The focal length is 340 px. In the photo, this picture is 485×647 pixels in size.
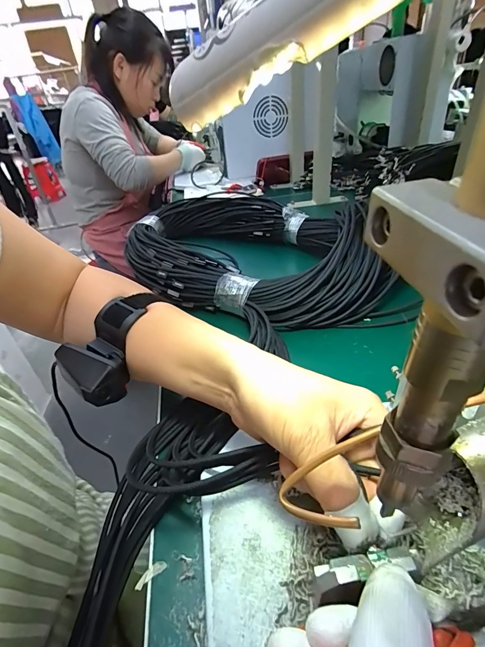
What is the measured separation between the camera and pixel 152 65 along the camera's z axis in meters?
0.993

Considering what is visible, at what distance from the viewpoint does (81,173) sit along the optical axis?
1011 millimetres

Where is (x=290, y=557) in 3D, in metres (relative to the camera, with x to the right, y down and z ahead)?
(0.028, 0.135, 0.194)

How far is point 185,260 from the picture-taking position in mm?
438

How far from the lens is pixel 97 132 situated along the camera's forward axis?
3.009 ft

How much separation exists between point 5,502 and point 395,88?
3.801 ft

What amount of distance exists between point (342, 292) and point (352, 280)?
18 mm

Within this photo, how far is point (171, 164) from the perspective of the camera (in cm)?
100.4

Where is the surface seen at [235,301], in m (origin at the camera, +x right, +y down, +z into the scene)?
(-0.008, -0.025, 0.388)

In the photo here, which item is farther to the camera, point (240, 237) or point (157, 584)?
point (240, 237)

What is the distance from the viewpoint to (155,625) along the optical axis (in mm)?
185

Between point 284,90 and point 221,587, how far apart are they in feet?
3.123

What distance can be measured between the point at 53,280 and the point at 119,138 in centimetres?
81.8

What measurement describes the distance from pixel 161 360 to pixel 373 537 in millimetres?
174

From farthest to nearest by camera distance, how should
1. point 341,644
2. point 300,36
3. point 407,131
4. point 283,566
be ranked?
point 407,131 → point 283,566 → point 341,644 → point 300,36

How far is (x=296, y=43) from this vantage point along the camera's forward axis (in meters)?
0.095

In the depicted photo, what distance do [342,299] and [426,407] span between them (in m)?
0.300

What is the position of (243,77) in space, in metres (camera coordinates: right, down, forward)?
(0.000, -0.077, 0.106)

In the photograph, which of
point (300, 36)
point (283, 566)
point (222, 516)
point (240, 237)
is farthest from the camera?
point (240, 237)

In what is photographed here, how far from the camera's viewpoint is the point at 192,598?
19.3cm

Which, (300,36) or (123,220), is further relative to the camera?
(123,220)

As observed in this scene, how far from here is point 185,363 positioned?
9.58 inches

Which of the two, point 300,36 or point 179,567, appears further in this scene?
point 179,567
